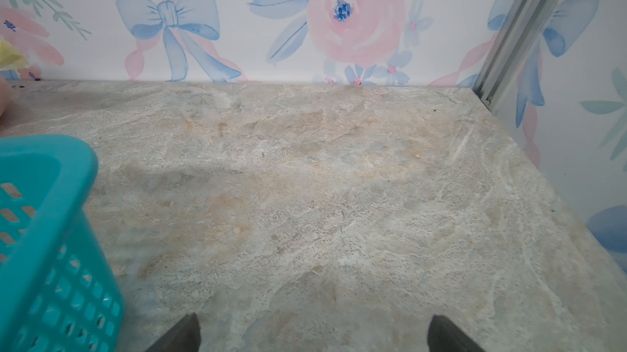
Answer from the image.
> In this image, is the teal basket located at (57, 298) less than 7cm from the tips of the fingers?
no
